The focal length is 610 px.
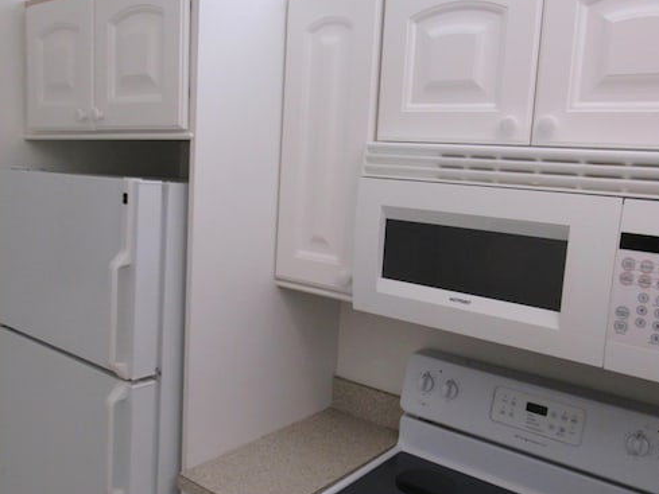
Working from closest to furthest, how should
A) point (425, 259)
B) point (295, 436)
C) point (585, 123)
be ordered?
point (585, 123), point (425, 259), point (295, 436)

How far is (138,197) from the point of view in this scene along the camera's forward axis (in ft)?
4.81

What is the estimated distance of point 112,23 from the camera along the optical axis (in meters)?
1.66

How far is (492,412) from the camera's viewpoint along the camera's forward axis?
1.64 metres

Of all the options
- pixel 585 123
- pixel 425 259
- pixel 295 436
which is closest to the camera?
pixel 585 123

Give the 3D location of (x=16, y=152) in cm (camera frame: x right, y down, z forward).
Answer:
(-103, -31, 201)

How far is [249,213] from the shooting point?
65.5 inches

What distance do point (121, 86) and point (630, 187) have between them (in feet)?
4.21

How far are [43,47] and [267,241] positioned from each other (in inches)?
37.3

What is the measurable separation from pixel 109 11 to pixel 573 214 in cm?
131

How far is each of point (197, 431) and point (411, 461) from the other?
611 mm

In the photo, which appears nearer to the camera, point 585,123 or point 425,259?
point 585,123

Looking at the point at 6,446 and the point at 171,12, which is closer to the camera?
the point at 171,12

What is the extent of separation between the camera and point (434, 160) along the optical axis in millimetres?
1397

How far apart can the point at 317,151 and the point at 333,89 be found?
17 cm

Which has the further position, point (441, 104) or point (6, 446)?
point (6, 446)

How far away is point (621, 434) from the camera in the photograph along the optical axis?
1447mm

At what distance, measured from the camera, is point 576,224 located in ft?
3.93

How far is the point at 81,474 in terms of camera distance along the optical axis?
166 centimetres

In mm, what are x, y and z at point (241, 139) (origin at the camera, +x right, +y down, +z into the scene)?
(-231, -284, 1604)

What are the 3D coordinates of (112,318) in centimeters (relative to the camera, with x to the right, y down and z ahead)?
(-54, 18, 152)

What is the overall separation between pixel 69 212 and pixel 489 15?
1.18m

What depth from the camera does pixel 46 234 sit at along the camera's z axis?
1733 mm
